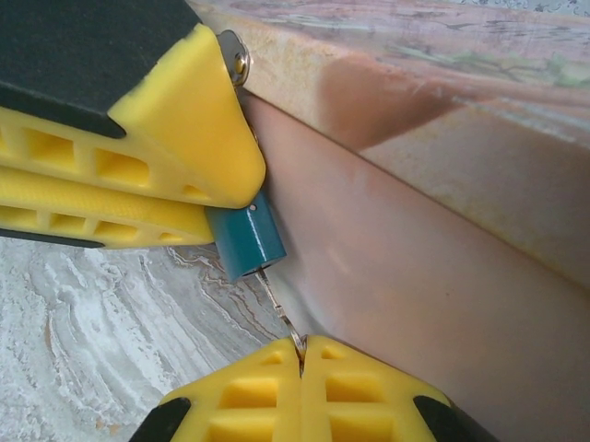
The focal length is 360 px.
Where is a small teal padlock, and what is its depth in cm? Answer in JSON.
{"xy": [244, 239], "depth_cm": 9.1}
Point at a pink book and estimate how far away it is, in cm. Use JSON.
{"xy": [442, 277], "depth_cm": 6.0}
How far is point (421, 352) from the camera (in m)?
0.07
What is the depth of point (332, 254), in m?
0.08
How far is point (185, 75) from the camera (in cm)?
7.2
